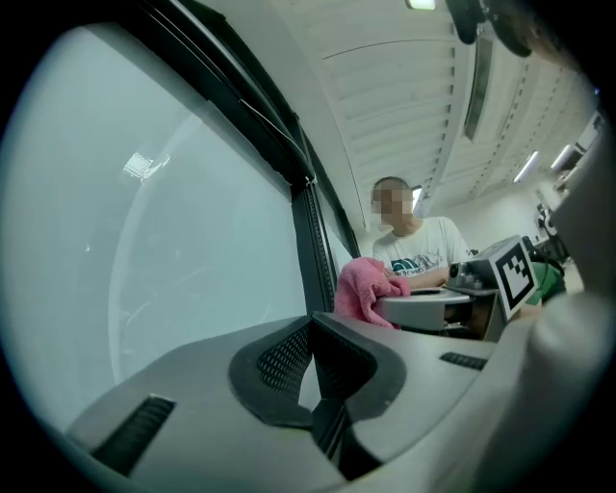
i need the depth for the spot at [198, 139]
roughly 0.205 m
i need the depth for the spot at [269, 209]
roughly 0.387 m
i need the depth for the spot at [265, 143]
roughly 0.394 m
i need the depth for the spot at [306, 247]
roughly 0.460 m
